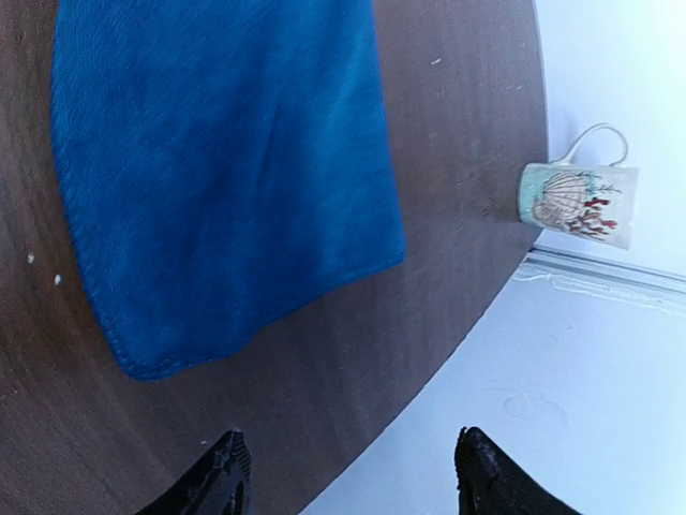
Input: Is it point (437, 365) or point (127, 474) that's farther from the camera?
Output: point (437, 365)
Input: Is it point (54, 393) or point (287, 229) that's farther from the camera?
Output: point (287, 229)
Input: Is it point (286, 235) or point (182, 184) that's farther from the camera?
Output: point (286, 235)
